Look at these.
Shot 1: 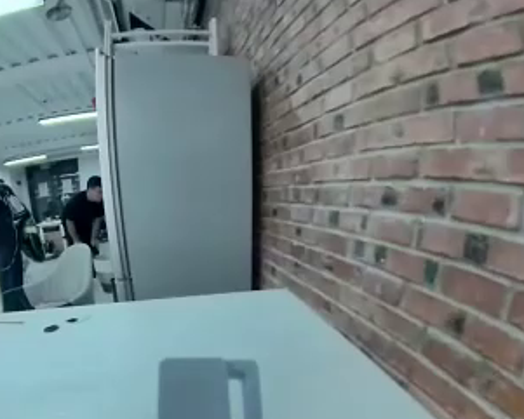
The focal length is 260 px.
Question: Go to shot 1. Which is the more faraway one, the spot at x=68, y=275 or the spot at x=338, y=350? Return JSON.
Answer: {"estimate": "spot at x=68, y=275"}

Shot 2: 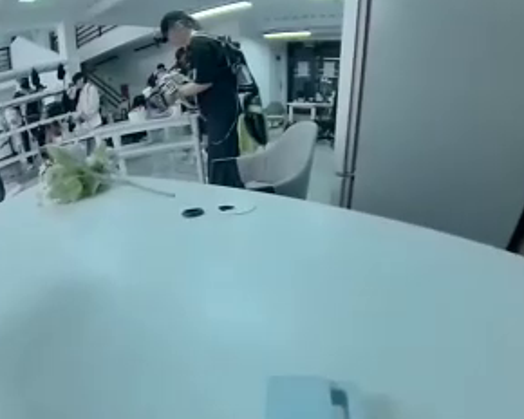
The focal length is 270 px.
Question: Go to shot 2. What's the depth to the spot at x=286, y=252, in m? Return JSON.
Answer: {"estimate_m": 0.286}

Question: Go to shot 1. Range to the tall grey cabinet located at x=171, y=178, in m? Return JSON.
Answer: {"estimate_m": 0.936}

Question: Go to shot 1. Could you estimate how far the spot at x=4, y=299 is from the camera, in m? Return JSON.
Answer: {"estimate_m": 0.833}

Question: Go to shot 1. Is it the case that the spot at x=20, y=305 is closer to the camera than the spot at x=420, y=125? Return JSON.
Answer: {"estimate": false}

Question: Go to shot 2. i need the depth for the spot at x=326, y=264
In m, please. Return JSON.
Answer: {"estimate_m": 0.260}

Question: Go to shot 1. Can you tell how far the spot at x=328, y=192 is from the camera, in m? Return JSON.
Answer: {"estimate_m": 0.715}

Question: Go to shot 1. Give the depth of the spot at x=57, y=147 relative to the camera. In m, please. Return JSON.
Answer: {"estimate_m": 4.041}

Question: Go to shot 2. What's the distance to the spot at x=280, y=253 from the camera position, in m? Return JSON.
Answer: {"estimate_m": 0.285}

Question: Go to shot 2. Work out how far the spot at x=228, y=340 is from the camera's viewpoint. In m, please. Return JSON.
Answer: {"estimate_m": 0.180}

